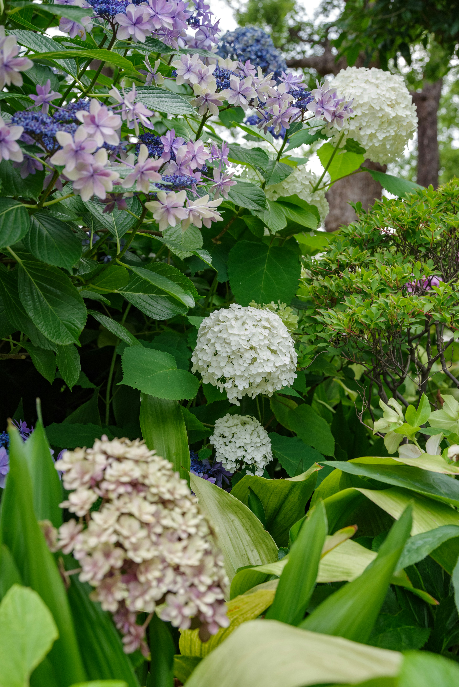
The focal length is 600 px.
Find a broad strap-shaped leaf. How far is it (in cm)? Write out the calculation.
Location: (361, 591)
Edges: (329, 634), (411, 509)
Span in the image = sqrt((411 - 329)**2 + (634 - 509)**2) = 149 px
Physical span ~ 14.7 cm
Depth = focal length * physical span / span in the image = 600 * 14.7 / 149 = 59.2 cm
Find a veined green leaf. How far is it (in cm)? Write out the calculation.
Location: (300, 570)
Edges: (283, 621), (322, 504)
Span in the image = sqrt((322 - 283)**2 + (621 - 504)**2) = 123 px
Physical span ~ 13.1 cm
Depth = focal length * physical span / span in the image = 600 * 13.1 / 123 = 63.9 cm
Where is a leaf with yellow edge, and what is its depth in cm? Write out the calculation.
Location: (234, 527)
Edges: (191, 472), (263, 580)
Span in the image = sqrt((263 - 191)**2 + (580 - 472)**2) = 130 px
Physical span ~ 18.6 cm
Depth = focal length * physical span / span in the image = 600 * 18.6 / 130 = 85.8 cm
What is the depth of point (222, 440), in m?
1.038
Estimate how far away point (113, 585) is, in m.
0.549
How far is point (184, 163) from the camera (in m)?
0.865
